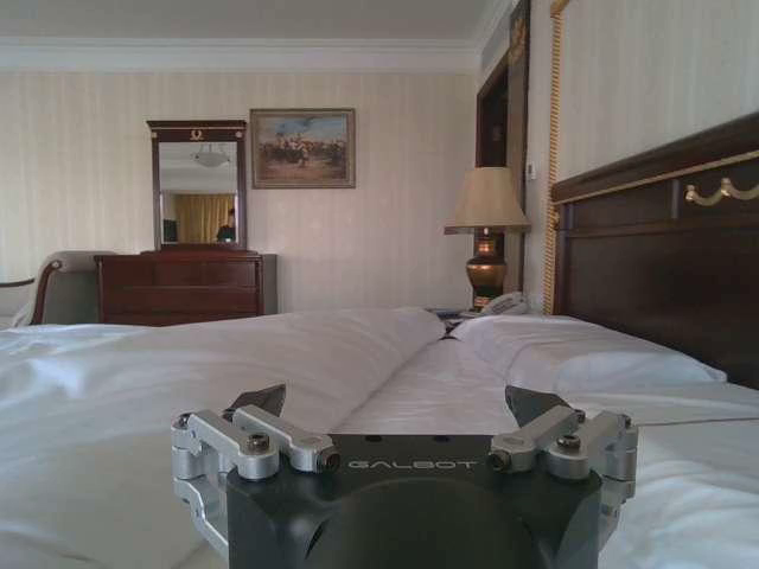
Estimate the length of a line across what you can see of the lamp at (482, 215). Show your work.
Actual size: about 55.7 cm
Opposite edges: (467, 172), (504, 277)
Size in pixels = sqrt((504 - 467)^2 + (277 - 172)^2) = 111 px
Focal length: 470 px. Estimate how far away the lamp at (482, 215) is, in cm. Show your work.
Depth = focal length * actual size / size in pixels = 470 * 55.7 / 111 = 235.8 cm
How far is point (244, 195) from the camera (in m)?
3.563
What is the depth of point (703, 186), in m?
1.048
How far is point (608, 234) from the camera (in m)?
1.481
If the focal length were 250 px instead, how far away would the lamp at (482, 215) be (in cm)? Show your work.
Depth = focal length * actual size / size in pixels = 250 * 55.7 / 111 = 125.5 cm
